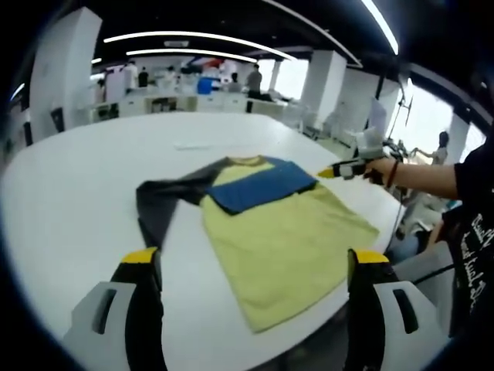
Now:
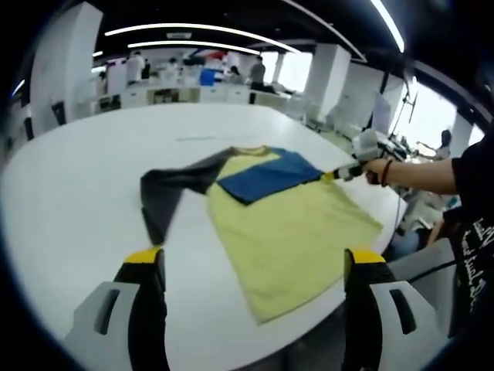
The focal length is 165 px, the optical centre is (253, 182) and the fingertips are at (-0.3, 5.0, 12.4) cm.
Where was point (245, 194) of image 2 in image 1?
[238, 204]
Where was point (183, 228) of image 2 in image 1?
[179, 238]
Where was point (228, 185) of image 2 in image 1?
[222, 196]
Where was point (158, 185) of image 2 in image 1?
[153, 196]
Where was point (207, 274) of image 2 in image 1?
[201, 284]
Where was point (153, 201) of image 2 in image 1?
[149, 211]
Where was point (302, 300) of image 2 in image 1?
[298, 309]
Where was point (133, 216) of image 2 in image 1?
[128, 224]
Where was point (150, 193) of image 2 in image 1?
[146, 203]
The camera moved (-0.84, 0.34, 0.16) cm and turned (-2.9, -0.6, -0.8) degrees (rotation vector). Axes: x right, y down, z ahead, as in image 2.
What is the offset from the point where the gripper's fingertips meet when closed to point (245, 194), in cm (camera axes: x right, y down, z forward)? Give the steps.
Same point in image 1: (238, 204)
Lens distortion: small
With the camera's turn undone = (238, 204) rotated by (2.9, 0.6, 0.8) degrees = (240, 195)
Shift in x = 240 − 245 = -5 px, too small to triangulate
Estimated depth ≈ 33.9 cm
Right of the camera = (x − centre x) × depth ÷ focal length = (245 − 253) × 33.9 ÷ 165 = -1.6 cm
Down from the camera = (y − centre y) × depth ÷ focal length = (194 − 182) × 33.9 ÷ 165 = 2.5 cm
Offset = (right, down, depth) − fingertips = (-1.6, 2.5, 33.9) − (-0.3, 5.0, 12.4) = (-1.3, -2.5, 21.5) cm
Is that point where the fingertips would close? no
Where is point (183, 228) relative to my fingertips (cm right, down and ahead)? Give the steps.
Same point in image 1: (179, 238)
Lens distortion: too large to triangulate
Estimated depth ≈ 25.2 cm
Right of the camera ≈ -11.7 cm
Down from the camera ≈ 7.7 cm
Offset = (right, down, depth) − fingertips = (-11.7, 7.7, 25.2) − (-0.3, 5.0, 12.4) = (-11.4, 2.7, 12.8) cm
Is that point where the fingertips would close? no
